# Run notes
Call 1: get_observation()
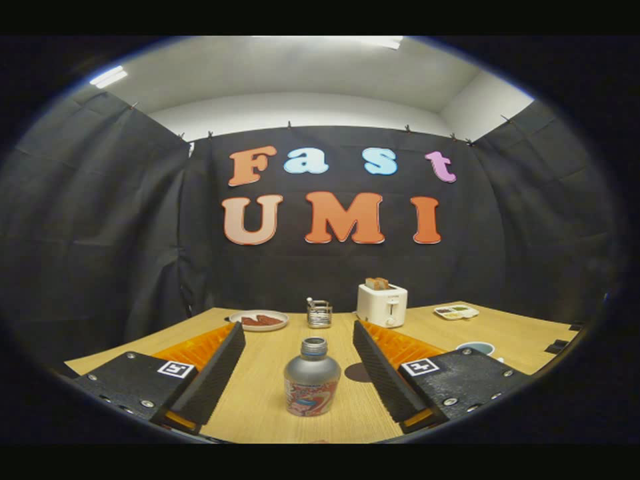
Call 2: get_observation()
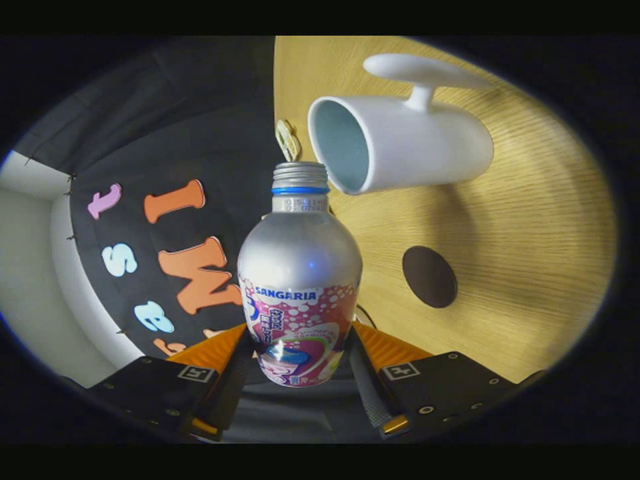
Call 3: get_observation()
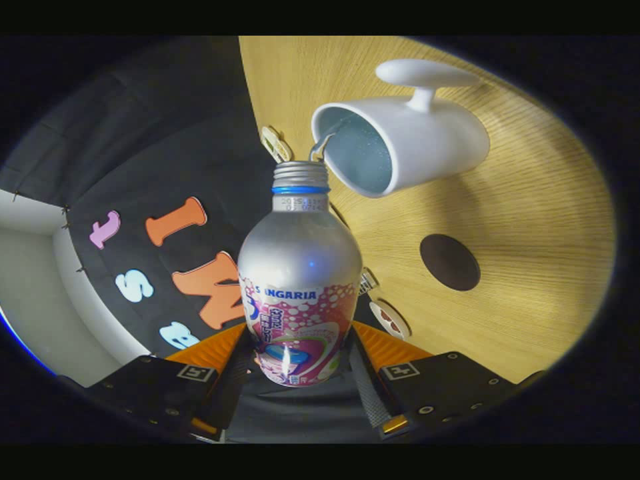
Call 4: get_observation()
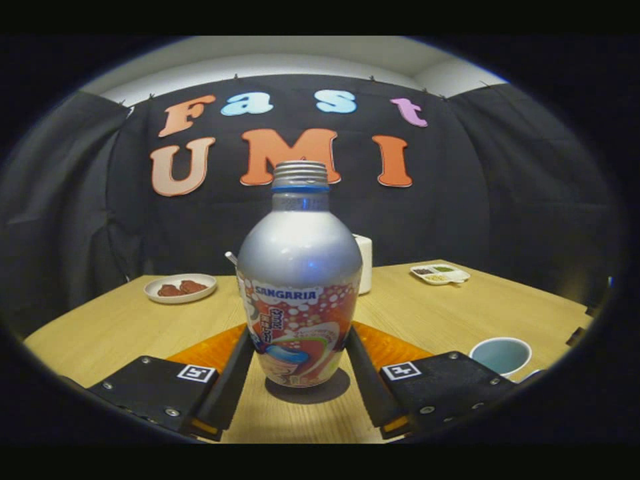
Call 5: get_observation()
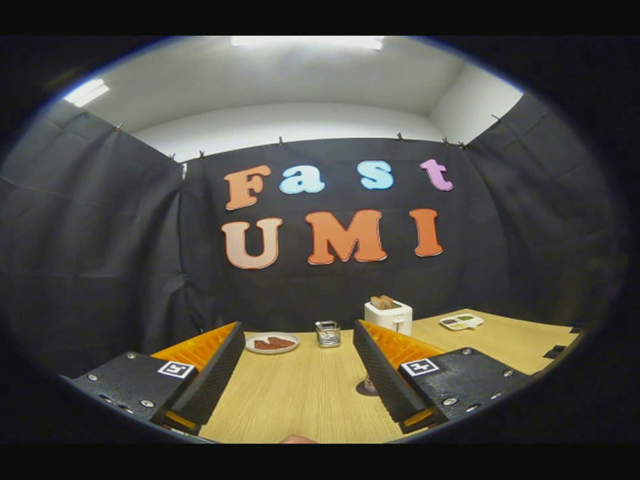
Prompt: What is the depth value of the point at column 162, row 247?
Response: 83.3 cm

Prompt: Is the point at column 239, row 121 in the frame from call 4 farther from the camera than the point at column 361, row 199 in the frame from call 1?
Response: no

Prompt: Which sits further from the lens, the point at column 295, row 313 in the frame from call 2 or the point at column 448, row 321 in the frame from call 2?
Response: the point at column 448, row 321 in the frame from call 2

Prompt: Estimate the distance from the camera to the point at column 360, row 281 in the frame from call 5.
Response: 88.3 cm

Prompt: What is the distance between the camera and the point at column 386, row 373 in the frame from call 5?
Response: 7.4 cm

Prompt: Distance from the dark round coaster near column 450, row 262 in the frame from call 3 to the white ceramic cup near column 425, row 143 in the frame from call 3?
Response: 17.6 cm

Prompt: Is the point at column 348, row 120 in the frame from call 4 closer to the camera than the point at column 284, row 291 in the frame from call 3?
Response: no

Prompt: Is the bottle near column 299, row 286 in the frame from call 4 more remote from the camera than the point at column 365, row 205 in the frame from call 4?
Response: no

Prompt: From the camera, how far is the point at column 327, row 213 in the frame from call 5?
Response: 92.4 cm

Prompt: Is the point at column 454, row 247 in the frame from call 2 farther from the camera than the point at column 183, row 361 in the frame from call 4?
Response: yes

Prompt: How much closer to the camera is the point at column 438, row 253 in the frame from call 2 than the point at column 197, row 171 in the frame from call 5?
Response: 79.0 cm

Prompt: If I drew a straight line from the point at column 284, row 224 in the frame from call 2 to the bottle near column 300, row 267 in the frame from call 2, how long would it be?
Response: 2.4 cm

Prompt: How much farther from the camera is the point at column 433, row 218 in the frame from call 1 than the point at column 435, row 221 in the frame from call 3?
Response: 69.7 cm

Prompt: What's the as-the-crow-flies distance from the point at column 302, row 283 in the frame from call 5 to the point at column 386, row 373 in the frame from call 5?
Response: 83.2 cm

